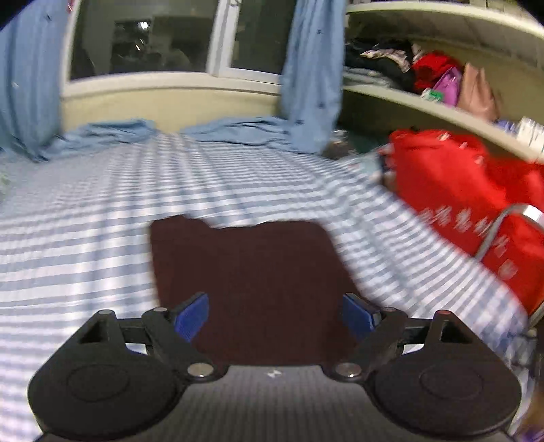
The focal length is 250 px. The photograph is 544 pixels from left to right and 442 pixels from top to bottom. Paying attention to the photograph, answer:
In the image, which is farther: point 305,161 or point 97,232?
point 305,161

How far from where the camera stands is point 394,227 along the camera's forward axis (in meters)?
0.579

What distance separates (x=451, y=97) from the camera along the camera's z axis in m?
0.712

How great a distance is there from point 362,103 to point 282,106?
482 mm

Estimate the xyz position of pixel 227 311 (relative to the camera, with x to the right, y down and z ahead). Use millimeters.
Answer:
(-59, 94, 298)

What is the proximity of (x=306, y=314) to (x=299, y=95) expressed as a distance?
1039 millimetres

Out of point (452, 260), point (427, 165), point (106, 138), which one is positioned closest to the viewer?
point (452, 260)

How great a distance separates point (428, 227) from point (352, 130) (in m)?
0.759

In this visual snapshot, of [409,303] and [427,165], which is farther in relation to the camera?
[427,165]

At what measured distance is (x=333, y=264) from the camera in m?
0.390

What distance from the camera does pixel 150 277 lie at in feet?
1.079

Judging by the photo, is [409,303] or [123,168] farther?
[123,168]

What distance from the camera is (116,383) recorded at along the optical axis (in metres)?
0.046

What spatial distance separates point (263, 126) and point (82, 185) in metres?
0.829

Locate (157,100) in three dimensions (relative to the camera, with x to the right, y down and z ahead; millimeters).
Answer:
(-555, -635, 973)

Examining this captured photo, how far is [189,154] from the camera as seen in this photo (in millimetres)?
821

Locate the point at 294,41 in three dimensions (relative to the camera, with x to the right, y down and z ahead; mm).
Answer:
(91, -921, 941)

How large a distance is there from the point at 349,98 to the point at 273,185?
96.6 centimetres

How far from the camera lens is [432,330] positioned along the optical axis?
7.4 cm

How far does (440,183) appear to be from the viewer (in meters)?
0.529

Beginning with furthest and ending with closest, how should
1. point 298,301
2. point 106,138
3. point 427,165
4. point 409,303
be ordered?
point 106,138
point 427,165
point 409,303
point 298,301

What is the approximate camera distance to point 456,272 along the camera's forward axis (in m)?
0.459

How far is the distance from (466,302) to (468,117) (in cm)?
66.2
